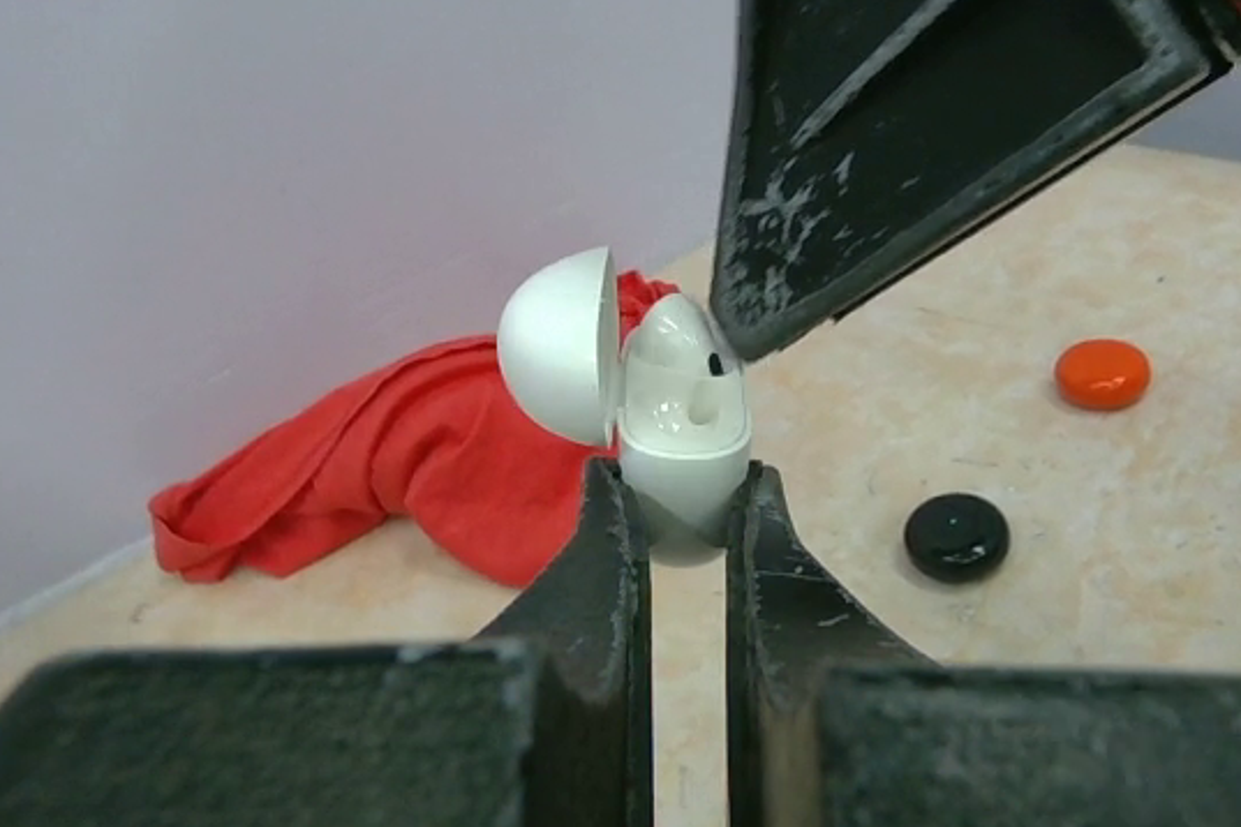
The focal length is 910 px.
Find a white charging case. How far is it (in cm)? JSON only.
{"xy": [664, 391], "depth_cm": 13.3}
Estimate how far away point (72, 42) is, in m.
0.515
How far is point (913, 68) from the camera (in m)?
0.111
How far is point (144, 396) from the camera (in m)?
0.602
